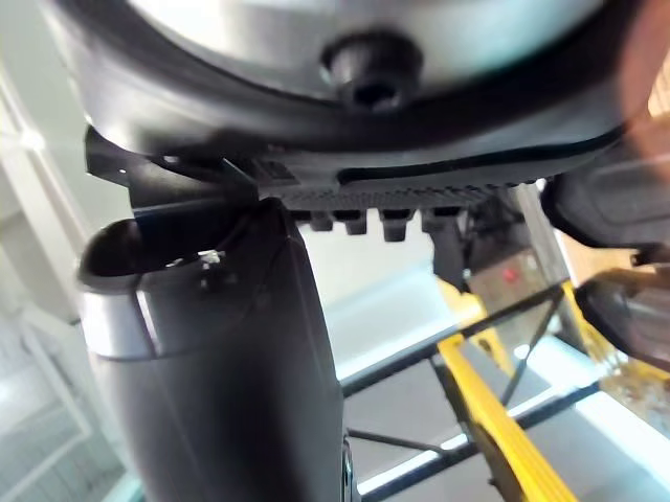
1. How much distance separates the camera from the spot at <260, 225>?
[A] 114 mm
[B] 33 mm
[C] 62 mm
[C] 62 mm
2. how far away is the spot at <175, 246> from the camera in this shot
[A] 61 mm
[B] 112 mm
[A] 61 mm
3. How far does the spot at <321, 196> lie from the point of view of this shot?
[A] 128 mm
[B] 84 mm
[B] 84 mm
